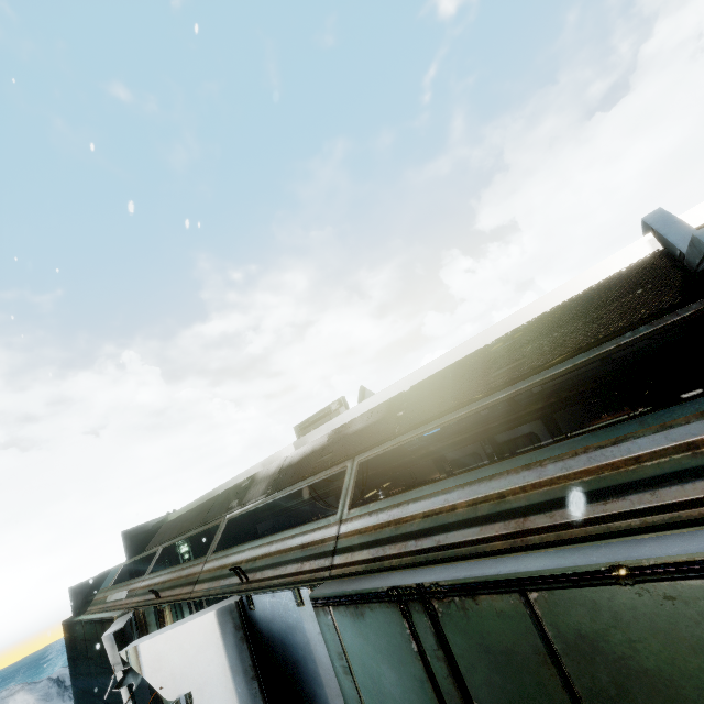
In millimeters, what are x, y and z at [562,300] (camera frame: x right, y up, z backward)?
(2658, 645, -4441)

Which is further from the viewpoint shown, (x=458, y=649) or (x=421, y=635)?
(x=421, y=635)

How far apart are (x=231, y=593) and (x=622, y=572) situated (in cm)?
449

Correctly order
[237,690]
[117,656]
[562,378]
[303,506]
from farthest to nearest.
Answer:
[303,506] > [562,378] > [117,656] > [237,690]

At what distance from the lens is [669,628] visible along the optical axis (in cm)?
154

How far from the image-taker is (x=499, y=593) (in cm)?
202

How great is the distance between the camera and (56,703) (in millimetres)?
13945

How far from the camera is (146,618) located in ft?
21.1

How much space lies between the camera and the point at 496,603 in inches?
80.0

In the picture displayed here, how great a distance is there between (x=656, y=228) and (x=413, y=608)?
4.09m

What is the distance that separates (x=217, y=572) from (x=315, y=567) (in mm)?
2610

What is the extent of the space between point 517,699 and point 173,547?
1645cm

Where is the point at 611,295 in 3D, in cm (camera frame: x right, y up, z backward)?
(272, 60, -370)

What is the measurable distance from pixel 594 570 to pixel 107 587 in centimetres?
1346

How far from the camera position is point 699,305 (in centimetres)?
224

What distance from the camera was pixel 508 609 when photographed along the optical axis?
1989 mm

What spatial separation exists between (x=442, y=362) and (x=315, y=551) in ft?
10.6

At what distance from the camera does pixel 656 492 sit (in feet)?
6.03

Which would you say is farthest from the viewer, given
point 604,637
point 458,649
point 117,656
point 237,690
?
point 117,656

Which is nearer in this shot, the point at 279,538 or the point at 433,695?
the point at 433,695

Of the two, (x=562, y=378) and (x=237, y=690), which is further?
(x=562, y=378)

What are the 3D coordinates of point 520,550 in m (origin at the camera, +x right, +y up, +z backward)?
(1.02, -1.20, -2.13)

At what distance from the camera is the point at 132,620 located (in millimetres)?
6445
